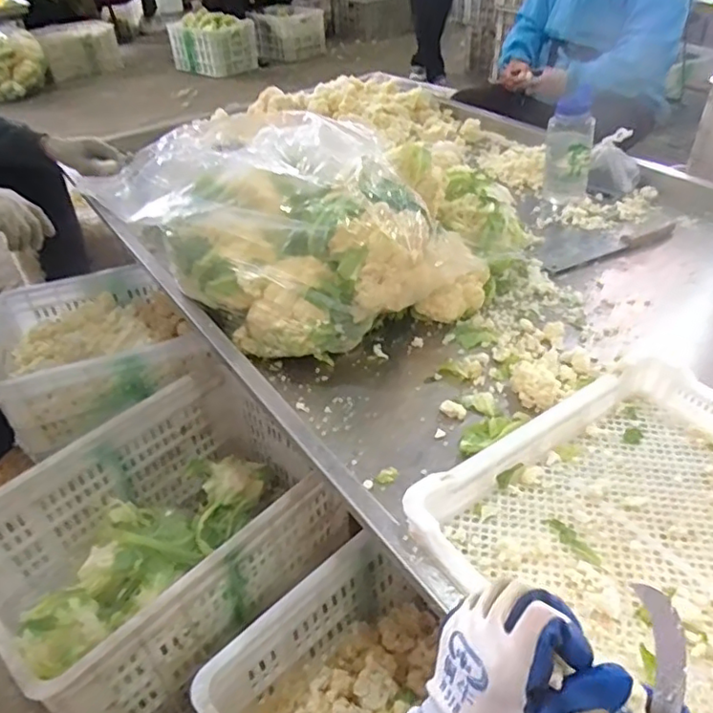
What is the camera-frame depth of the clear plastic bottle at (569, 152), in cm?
120.4
